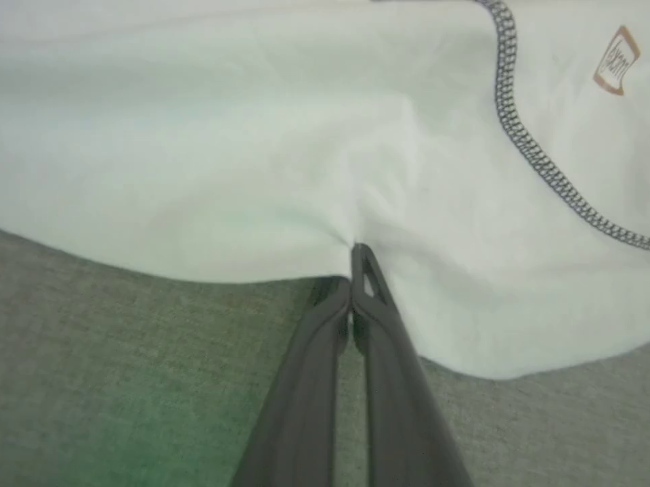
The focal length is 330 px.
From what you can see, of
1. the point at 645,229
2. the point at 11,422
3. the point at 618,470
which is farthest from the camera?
the point at 645,229

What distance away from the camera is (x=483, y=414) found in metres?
0.104

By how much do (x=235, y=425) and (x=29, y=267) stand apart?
2.68 inches

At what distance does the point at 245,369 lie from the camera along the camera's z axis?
0.092 metres

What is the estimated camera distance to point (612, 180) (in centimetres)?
13.2

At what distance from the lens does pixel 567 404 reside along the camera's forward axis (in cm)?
10.7

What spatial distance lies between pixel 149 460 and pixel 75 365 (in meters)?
0.030

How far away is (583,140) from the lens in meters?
0.133

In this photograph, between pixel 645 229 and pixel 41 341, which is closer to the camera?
pixel 41 341

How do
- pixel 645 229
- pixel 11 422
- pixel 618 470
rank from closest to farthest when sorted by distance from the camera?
pixel 11 422
pixel 618 470
pixel 645 229

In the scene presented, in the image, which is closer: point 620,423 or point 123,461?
point 123,461

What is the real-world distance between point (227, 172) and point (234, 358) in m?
0.055

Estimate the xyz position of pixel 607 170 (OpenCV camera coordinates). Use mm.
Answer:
(119, -31, 132)

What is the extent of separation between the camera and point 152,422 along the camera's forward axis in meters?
0.086

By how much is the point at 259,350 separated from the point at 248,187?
48 millimetres

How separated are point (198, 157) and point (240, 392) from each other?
0.070m

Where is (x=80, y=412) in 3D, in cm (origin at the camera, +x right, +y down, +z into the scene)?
(-6.1, 4.2, 8.4)

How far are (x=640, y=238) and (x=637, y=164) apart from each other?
1.46 inches

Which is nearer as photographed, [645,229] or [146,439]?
[146,439]

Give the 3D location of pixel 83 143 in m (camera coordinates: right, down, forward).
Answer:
(-0.071, -0.030, 0.098)

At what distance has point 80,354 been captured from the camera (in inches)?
3.38

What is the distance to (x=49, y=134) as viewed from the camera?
9.6cm

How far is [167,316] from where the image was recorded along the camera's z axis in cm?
9.1
